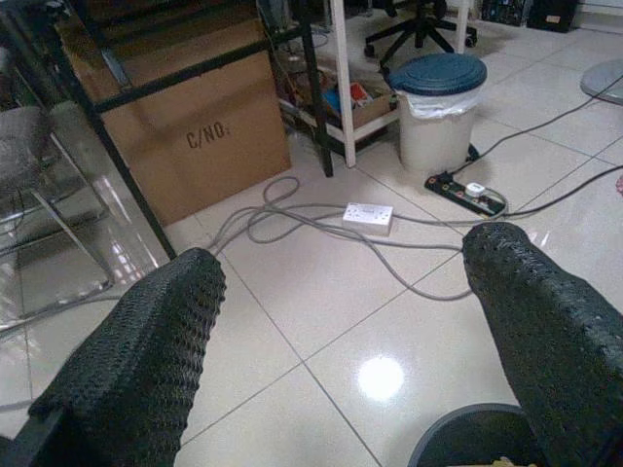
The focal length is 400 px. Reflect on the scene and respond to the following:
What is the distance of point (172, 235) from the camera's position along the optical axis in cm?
124.6

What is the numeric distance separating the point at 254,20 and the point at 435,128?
0.582m

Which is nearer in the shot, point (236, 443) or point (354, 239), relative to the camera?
point (236, 443)

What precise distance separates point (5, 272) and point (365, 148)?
1.245m

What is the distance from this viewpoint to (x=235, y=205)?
131.0 centimetres

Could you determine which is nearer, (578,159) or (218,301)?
(218,301)

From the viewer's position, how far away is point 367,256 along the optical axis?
1.082 metres

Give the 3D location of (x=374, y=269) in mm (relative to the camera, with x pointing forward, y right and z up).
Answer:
(1047, 152, -92)

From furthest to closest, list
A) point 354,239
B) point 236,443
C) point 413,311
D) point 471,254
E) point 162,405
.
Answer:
point 354,239 > point 413,311 > point 236,443 > point 471,254 > point 162,405

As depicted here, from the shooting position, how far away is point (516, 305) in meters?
0.075

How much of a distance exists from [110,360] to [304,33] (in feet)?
3.732

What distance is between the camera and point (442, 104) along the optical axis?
1.091 m

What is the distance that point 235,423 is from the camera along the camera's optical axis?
2.698ft

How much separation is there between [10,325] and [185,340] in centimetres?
129.3

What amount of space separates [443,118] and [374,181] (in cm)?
29.3

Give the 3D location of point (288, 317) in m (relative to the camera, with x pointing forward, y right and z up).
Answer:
(0.981, -0.069, -0.204)

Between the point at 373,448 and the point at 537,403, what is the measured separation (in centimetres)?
78.2

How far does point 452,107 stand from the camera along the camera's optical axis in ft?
3.591

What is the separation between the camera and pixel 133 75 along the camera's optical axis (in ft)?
3.180

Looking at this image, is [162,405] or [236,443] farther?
[236,443]

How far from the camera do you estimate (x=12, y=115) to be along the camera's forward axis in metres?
1.063

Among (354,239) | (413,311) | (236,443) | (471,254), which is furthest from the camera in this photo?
(354,239)

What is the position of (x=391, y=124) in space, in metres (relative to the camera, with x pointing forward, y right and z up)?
(1.525, 0.289, 0.428)
